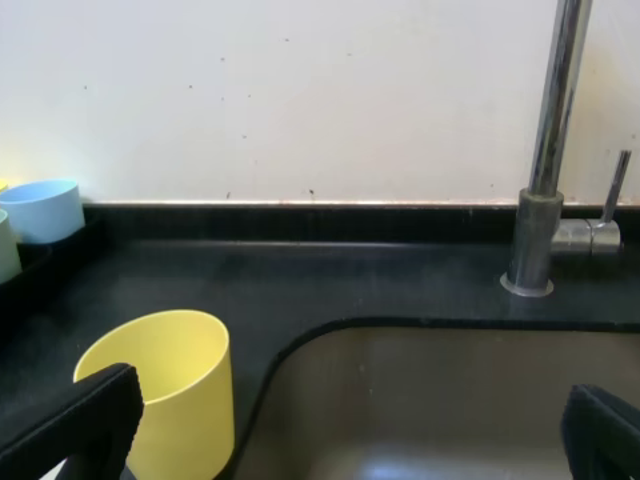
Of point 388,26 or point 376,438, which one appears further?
point 388,26

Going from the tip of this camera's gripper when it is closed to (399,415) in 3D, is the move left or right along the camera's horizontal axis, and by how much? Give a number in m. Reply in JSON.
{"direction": "right", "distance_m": 0.064}

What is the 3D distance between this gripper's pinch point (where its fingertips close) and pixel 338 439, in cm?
30.2

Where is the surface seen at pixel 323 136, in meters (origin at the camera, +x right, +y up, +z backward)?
(0.005, 0.111, -0.473)

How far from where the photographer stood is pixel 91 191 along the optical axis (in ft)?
1.793

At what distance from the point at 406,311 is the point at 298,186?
0.200 m

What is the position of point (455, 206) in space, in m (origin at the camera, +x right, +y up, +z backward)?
(0.149, 0.037, -0.471)

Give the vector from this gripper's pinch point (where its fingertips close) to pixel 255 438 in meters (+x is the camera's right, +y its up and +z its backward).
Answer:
(-0.049, -0.093, -0.187)

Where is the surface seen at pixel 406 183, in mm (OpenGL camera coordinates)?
(96, 63, -480)

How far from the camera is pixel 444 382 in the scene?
1.216 ft

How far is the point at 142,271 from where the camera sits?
48.9 centimetres

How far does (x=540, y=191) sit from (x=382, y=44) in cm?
20.7

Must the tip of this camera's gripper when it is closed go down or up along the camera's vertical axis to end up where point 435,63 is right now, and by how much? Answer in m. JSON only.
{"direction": "up", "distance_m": 0.210}

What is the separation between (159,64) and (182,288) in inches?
9.20

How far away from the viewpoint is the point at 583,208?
0.458m

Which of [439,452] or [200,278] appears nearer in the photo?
[439,452]

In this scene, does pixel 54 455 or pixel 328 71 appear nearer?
pixel 54 455

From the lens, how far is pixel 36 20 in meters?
0.468

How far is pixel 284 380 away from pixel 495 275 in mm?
229

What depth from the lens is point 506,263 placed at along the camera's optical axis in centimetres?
44.0

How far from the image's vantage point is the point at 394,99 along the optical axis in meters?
0.445

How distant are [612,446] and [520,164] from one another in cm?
42.7

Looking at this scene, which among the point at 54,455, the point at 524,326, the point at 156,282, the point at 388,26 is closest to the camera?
the point at 54,455

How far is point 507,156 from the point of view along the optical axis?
0.451 meters

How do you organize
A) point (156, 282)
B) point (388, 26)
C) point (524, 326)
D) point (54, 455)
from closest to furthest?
point (54, 455) → point (524, 326) → point (388, 26) → point (156, 282)

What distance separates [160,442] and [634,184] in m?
0.506

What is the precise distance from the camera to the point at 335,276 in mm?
446
